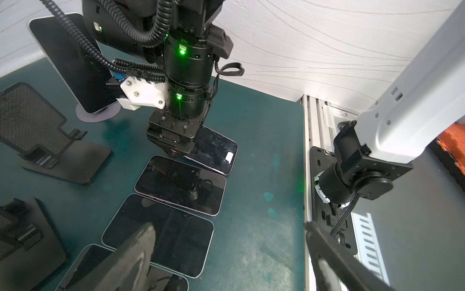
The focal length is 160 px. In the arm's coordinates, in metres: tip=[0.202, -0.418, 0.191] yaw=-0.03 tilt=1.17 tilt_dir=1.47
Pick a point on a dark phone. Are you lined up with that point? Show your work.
Dark phone: pixel (84, 75)
Where the gripper would land if lowered straight down: (208, 265)
Gap right in the picture: about -0.235 m
Gap up in the picture: about 0.242 m
Picture right, in the arm's axes = (cos(yaw), sin(yaw)) = (cos(-0.03), sin(-0.03)) = (1.000, -0.030)
Picture up, in the arm's axes = (-sin(yaw), cos(yaw)) = (0.030, 1.000)
Move = gap right * picture right + gap up * picture up = -0.235 * (1.000, -0.030) + 0.242 * (0.030, 1.000) = (-0.228, 0.249) m
New position = tip + move = (0.202, -0.418) + (-0.228, 0.249) = (-0.026, -0.169) m
Distance to move = sqrt((-0.228)^2 + 0.249^2) = 0.338 m
Lined up (within 0.02 m)? 0.338 >= 0.02, so no
